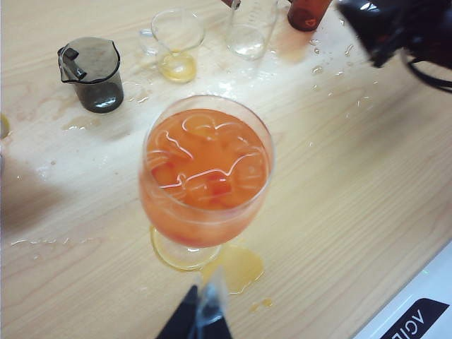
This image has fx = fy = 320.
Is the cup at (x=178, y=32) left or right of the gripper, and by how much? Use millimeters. 68 mm left, approximately.
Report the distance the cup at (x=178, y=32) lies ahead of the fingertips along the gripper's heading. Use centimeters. Close to 41.2 cm.
